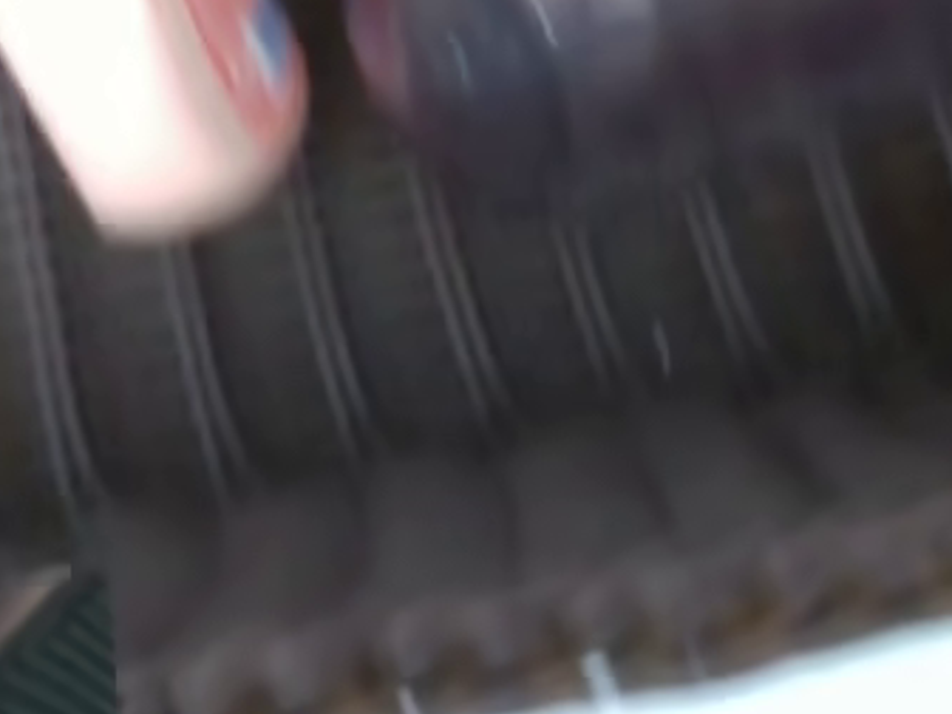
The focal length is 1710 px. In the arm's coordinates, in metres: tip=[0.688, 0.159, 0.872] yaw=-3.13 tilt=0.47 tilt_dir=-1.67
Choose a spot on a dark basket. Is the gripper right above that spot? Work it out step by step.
Dark basket: at (389, 420)
Spot straight below the gripper: (549, 434)
Offset right in the image ≈ -0.026 m
Offset up in the image ≈ 0.002 m
Image right, in the arm's axes = (cos(yaw), sin(yaw)) = (cos(-3.13), sin(-3.13)) = (-1.000, -0.012)
Image up, in the arm's axes = (-sin(yaw), cos(yaw)) = (0.012, -1.000)
Move = offset right × image right + offset up × image up = -0.026 × (-1.000, -0.012) + 0.002 × (0.012, -1.000) = (0.026, -0.002) m
Goal = tip + move = (0.688, 0.159) + (0.026, -0.002) = (0.714, 0.157) m
Distance to move = √(0.026² + (-0.002)²) = 0.026 m
Lined up (within 0.02 m)? 0.026 ≥ 0.02, so no
